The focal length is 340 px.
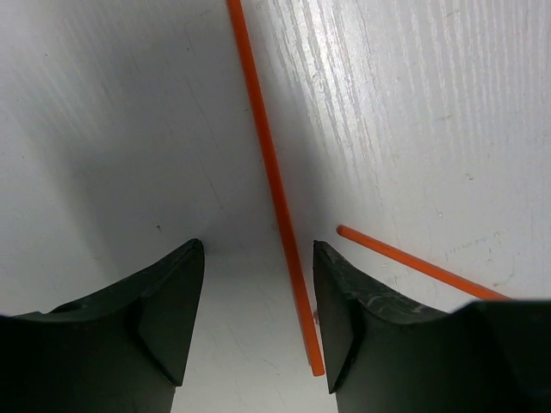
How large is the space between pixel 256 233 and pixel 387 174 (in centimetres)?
6.2

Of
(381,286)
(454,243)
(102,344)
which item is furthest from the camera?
(454,243)

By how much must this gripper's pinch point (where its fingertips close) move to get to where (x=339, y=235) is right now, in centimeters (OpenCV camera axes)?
(3.7, -0.5, 0.4)

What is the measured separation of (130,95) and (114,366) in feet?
0.30

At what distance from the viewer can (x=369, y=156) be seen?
0.14 m

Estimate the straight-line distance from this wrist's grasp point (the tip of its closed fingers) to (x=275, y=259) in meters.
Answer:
0.01

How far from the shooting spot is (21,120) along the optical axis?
122 mm

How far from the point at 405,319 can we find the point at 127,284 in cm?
7.1

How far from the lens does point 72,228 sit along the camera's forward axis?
0.14 meters

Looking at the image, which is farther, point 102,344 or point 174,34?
point 174,34

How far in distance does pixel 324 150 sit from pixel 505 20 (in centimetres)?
7.7

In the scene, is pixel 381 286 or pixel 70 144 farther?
pixel 70 144

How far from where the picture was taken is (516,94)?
0.424ft

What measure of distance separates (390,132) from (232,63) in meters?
0.07

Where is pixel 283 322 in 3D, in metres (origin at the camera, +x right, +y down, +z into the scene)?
(0.008, 0.058, 0.174)

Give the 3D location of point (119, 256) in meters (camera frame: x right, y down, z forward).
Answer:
(-0.067, 0.021, 0.151)

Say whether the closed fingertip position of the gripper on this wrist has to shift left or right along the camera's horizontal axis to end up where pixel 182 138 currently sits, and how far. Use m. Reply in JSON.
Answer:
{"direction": "left", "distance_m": 0.028}

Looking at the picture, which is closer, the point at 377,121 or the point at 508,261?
the point at 377,121

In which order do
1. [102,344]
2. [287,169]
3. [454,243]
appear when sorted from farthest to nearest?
[454,243] > [287,169] > [102,344]

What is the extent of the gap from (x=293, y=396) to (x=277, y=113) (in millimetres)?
166

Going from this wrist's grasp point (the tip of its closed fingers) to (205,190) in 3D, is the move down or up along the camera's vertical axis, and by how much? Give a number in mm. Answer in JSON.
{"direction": "up", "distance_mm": 25}

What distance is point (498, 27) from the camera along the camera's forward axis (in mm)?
119

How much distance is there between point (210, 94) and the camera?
0.12m

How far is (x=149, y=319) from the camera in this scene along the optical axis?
0.273 ft

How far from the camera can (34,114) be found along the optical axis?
0.12m

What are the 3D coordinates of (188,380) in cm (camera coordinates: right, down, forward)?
(-4.5, 9.7, 19.0)

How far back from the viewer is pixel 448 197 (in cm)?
14.8
